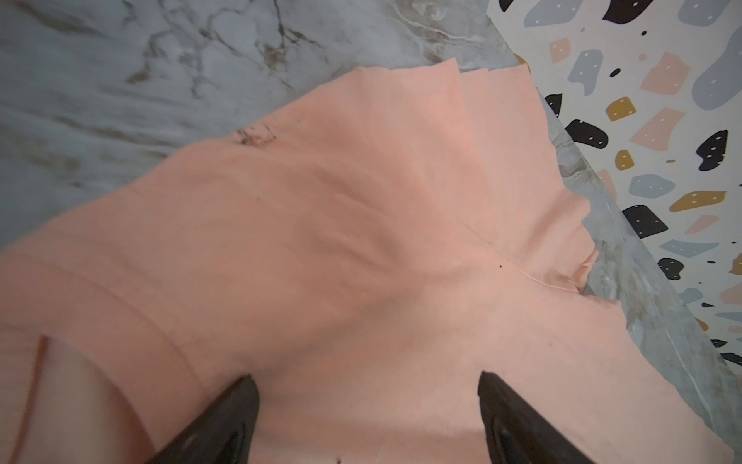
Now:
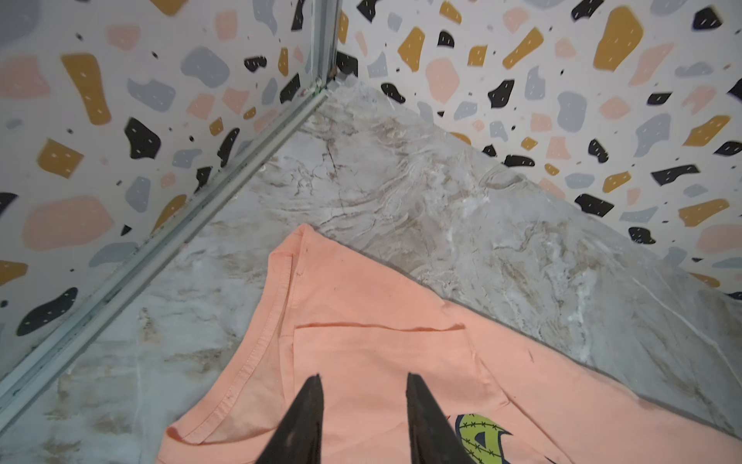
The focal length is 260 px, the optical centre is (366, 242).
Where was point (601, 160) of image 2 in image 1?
[704, 166]
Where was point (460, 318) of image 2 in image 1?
hidden
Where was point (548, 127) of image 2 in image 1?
[672, 89]
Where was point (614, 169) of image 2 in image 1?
[710, 184]
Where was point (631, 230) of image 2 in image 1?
[663, 260]
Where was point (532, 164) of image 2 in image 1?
[603, 144]
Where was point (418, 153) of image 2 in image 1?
[463, 69]
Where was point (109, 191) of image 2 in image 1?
out of view
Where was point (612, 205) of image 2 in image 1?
[666, 228]
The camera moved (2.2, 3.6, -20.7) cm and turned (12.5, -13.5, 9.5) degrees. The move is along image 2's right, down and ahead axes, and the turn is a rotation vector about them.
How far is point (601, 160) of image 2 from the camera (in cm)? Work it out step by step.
Match in image 1: (704, 166)
Lens distortion: small
Corrected for the turn = (704, 166) rotated by (-12.5, 13.5, -9.5) degrees = (877, 126)
Shift in x = 877 - 601 = 276 px
Pixels from centre = 877 - 366 = 511 px
Depth = (focal length × move right - pixels from centre × move ahead) / shift = (260 × 2.2 - 511 × (-20.7)) / 276 = (572 - (-10577.7)) / 276 = 11149.7 / 276 = 40.4 cm
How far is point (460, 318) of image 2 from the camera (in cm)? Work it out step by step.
Match in image 1: hidden, so can't triangulate
Estimated depth ≈ 31.0 cm
